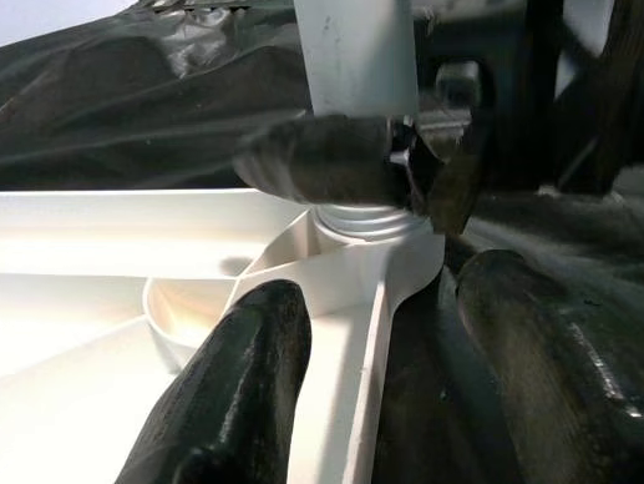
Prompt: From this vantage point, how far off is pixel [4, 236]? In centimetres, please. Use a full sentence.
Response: The distance between the lens and pixel [4, 236] is 24.2 cm.

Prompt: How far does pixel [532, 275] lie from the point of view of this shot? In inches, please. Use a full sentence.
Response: Pixel [532, 275] is at a depth of 3.3 in.

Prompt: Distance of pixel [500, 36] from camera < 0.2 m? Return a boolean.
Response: True

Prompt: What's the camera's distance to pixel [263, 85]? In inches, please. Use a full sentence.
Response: The estimated depth of pixel [263, 85] from the camera is 13.5 in.

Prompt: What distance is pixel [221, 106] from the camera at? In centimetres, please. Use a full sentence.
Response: In camera coordinates, pixel [221, 106] has a depth of 32.5 cm.

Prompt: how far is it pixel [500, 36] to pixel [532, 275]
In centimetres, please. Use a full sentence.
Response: Pixel [500, 36] and pixel [532, 275] sit about 7.0 cm from each other.

